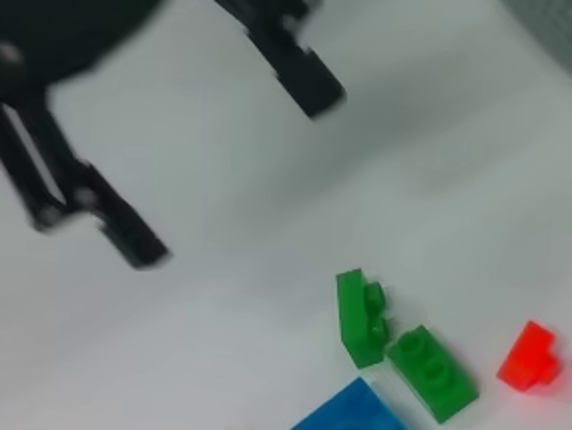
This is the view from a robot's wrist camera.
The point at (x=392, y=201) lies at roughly 18.3 inches from the camera.
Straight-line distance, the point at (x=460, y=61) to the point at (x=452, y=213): 3.5 inches.
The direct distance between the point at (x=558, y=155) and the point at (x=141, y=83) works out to 9.6 inches.
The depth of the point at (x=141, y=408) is 17.6 inches.
